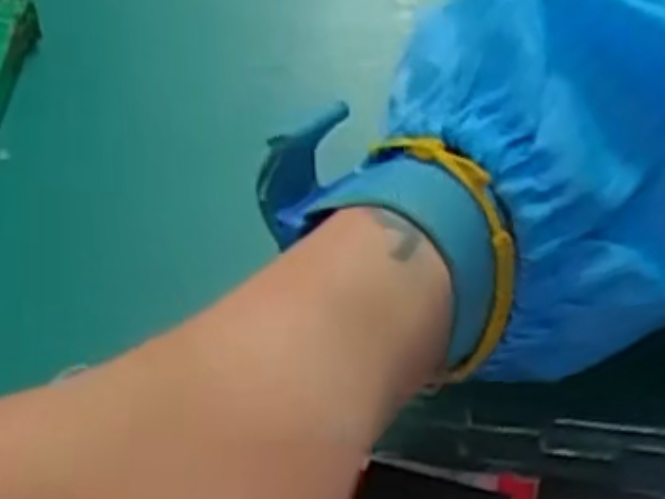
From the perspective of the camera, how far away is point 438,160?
22.5 cm

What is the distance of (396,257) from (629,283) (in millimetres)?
60

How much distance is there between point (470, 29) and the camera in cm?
24.9

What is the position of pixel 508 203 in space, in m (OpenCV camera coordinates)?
(0.036, -0.009, 0.224)

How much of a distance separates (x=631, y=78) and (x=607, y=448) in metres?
0.097

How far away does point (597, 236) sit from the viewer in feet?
0.771

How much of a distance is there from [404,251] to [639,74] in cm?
7.3

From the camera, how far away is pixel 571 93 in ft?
0.787

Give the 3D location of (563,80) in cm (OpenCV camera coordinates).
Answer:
(5.0, -3.6, 24.0)

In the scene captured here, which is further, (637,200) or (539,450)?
(539,450)

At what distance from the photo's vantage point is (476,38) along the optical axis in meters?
0.243

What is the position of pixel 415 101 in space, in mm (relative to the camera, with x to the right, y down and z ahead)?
(18, -33, 247)

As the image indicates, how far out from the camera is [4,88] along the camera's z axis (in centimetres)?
40.5

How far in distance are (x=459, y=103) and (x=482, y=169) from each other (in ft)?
0.066

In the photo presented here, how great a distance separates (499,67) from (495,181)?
0.091 ft

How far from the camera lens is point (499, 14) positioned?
9.57 inches

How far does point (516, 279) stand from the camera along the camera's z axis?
0.227 meters

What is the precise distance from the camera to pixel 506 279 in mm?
225

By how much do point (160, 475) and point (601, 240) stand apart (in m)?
0.112
